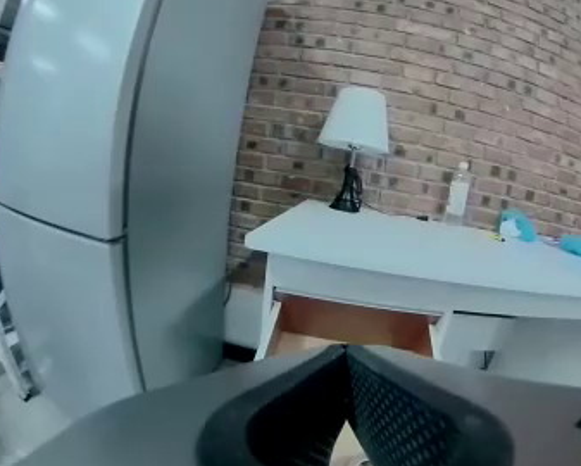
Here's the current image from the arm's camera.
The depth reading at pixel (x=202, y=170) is 691 mm.
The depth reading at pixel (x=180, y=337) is 722 mm.
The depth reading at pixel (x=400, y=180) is 839 mm.
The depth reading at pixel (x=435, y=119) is 763 mm.
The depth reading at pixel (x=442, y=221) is 832 mm.
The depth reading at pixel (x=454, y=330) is 778 mm.
